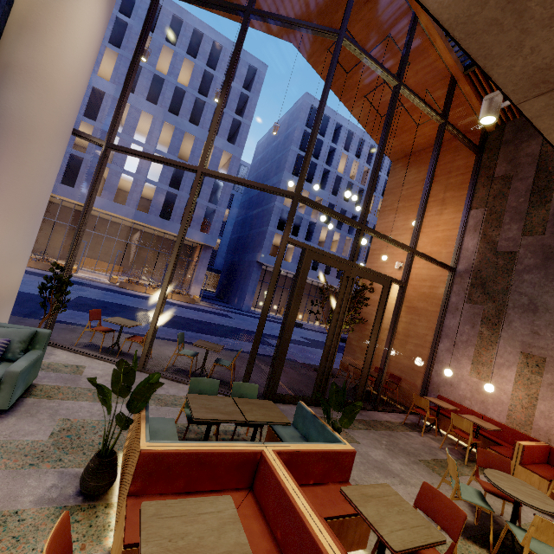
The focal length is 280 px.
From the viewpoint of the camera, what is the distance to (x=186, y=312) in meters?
18.7

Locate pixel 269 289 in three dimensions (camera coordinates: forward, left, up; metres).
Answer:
(6.02, 0.16, -0.27)

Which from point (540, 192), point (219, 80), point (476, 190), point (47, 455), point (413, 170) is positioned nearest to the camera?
point (47, 455)

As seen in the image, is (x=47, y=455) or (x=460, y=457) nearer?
(x=47, y=455)

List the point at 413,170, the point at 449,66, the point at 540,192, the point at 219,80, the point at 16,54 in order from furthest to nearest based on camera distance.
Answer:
the point at 219,80 > the point at 413,170 > the point at 449,66 > the point at 540,192 > the point at 16,54

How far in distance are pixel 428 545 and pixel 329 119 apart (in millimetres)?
39534

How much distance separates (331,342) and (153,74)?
31027mm

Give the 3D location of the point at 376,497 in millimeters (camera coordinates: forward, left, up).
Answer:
(2588, -934, -2058)

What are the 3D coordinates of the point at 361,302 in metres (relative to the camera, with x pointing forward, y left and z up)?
(9.86, -3.00, -0.91)

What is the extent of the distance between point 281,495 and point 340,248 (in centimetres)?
3561

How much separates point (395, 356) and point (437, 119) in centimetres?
763

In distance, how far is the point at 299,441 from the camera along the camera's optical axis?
392 centimetres

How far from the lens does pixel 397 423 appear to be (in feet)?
23.3

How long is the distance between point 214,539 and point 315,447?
1.65 m

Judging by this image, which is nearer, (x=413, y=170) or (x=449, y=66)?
(x=449, y=66)

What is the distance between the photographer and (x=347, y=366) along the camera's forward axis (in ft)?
28.7

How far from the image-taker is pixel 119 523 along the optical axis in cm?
222

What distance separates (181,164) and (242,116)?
93.7 feet

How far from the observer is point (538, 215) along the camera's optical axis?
7.25 m

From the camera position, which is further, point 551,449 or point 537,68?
point 551,449

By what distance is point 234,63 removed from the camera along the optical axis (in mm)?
6383

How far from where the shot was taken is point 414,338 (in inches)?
369

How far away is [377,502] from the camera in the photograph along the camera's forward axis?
2516mm
